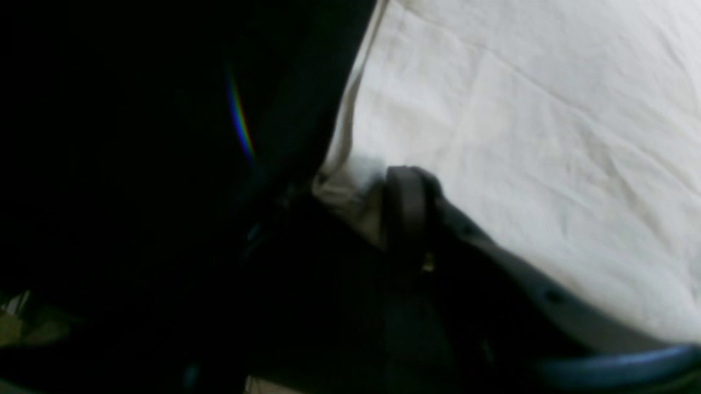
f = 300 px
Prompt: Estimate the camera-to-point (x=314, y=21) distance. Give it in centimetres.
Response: 13.1

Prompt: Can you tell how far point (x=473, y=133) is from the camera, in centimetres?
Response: 13.6

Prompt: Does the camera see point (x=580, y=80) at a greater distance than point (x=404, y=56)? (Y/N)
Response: Y.

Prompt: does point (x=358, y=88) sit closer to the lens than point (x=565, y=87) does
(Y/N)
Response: Y.

